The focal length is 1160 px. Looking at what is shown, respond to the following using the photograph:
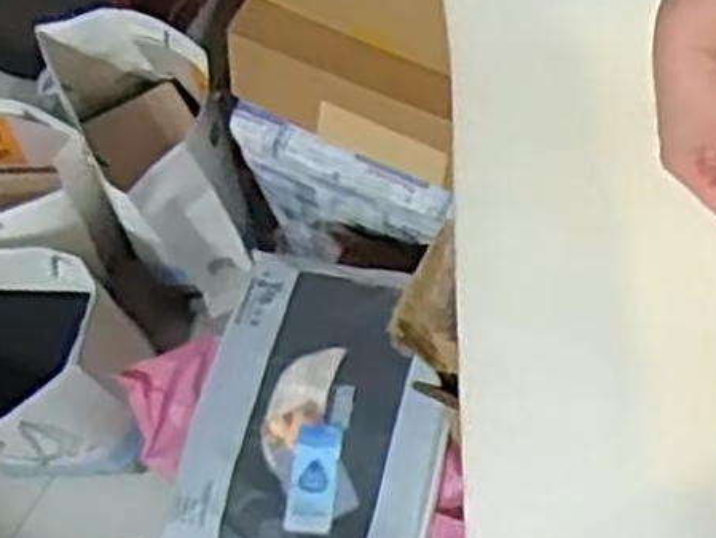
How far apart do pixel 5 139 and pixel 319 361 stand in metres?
0.501

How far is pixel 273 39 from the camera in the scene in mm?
1119

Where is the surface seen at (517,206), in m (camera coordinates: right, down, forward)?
(0.095, -0.037, 0.684)

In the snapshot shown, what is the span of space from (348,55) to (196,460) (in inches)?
15.93

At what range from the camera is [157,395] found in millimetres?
1098

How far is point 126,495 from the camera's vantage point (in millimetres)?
1468

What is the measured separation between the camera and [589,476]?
633 mm

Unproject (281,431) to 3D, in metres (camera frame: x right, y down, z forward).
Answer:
(-0.069, 0.148, 1.075)

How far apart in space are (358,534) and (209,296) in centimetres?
51.9

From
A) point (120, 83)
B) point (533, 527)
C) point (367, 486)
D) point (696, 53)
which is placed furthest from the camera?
point (120, 83)

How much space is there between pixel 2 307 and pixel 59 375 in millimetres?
200

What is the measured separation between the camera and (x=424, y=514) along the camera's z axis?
3.343ft

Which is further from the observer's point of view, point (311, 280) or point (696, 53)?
point (311, 280)

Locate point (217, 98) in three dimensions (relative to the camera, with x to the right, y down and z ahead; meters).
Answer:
(-0.149, -0.183, 1.250)

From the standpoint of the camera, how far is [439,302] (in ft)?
2.674

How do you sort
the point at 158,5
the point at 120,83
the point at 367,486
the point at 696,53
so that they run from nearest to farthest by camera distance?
1. the point at 696,53
2. the point at 367,486
3. the point at 120,83
4. the point at 158,5

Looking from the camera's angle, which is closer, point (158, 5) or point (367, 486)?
point (367, 486)

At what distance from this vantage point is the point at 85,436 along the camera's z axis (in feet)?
4.133

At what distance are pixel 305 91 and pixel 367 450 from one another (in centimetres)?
35.4

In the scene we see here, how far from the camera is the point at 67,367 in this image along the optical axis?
1.166m

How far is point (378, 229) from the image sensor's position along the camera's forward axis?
1.213 metres

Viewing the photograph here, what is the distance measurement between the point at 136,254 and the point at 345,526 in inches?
19.20

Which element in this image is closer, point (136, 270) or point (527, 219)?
point (527, 219)
